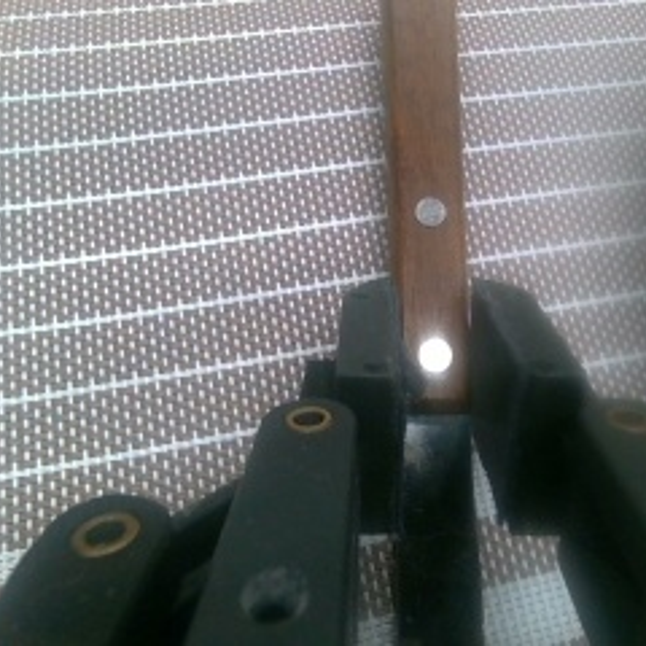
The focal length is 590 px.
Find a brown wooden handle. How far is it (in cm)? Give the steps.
Pixel: (423, 95)
Endpoints: (392, 206), (462, 204)
Apparent span = sqrt((462 - 392)^2 + (206 - 204)^2) = 70 px
Physical span: about 1.2 cm
Depth = focal length * physical span / apparent span = 590 * 1.2 / 70 = 10.1 cm
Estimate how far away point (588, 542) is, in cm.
7.0
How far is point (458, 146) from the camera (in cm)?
10.4
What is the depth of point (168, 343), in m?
0.106
